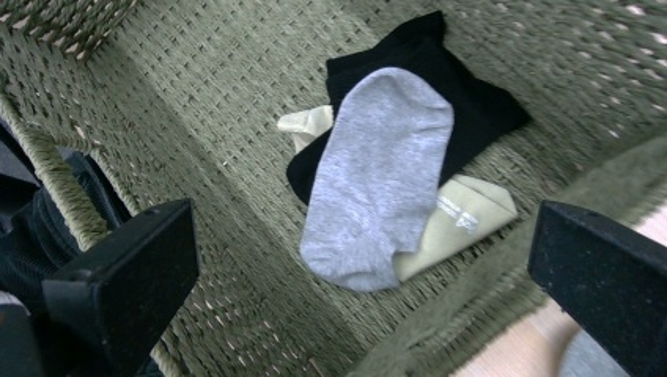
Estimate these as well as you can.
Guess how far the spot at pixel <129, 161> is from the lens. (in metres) 0.27 m
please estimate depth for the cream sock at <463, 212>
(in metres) 0.22 m
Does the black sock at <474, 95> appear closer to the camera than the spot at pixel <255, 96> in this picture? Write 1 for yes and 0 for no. 1
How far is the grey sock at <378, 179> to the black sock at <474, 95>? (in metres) 0.09 m
